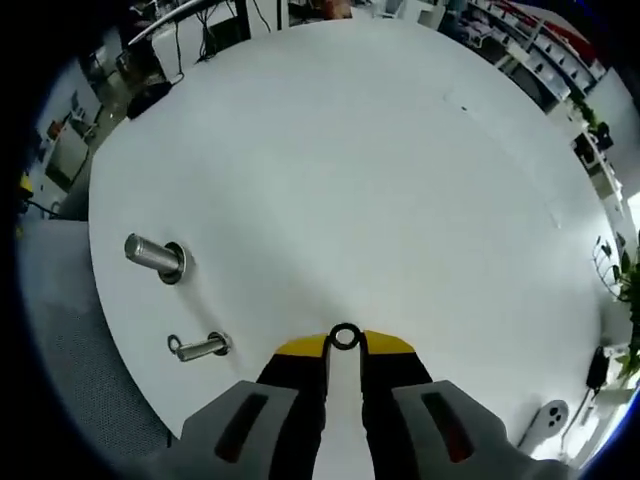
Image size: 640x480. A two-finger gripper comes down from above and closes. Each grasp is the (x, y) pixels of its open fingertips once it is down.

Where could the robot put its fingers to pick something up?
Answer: [[192, 327], [210, 369]]

